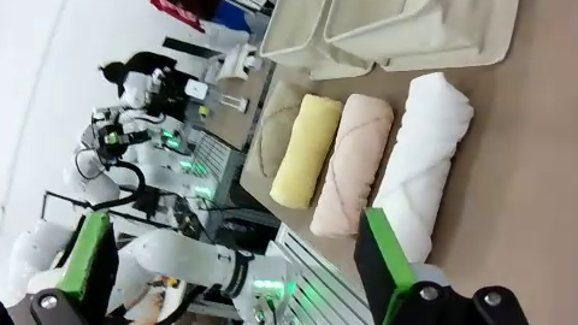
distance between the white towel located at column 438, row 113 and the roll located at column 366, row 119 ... 0.16 meters
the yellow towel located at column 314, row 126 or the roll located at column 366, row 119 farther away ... The yellow towel
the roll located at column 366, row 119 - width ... 0.07 meters
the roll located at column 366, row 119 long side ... 0.21 meters
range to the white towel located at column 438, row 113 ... 0.45 meters
